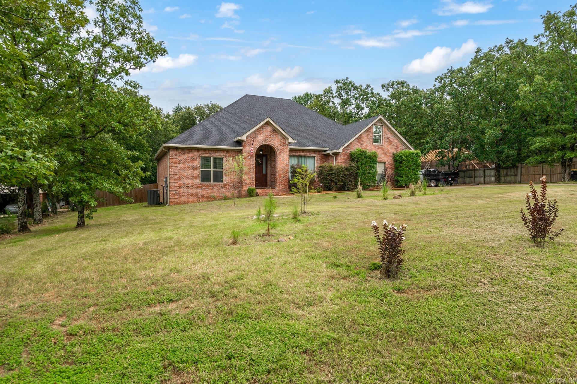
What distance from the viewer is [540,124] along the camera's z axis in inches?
930

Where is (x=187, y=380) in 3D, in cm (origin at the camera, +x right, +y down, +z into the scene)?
(-82, 153, 236)

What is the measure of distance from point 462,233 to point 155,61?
12432 millimetres

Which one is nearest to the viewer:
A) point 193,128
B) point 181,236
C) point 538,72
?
point 181,236

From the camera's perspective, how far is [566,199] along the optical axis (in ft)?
31.7

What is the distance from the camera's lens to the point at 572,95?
69.7ft

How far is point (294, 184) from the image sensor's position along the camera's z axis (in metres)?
18.9

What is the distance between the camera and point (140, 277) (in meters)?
4.37

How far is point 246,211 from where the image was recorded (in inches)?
437

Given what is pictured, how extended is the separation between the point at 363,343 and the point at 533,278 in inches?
101

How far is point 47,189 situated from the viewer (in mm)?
15328

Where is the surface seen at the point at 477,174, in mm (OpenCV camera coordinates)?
(18823, -1778, 28922)

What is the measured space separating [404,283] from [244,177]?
15.0m

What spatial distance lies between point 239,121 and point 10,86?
15.6 metres

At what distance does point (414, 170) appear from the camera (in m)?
22.2

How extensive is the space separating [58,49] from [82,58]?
1389 mm

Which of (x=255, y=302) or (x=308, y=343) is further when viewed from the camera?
(x=255, y=302)

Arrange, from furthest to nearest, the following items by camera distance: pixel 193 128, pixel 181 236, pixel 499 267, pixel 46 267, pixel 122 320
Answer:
pixel 193 128 → pixel 181 236 → pixel 46 267 → pixel 499 267 → pixel 122 320

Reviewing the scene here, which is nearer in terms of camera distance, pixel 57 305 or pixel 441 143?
pixel 57 305

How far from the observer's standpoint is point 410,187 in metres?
16.1

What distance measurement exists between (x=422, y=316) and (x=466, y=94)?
29579 mm

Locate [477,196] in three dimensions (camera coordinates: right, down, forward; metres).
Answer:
(8.16, 0.21, 12.55)

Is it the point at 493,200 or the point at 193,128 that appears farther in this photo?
the point at 193,128
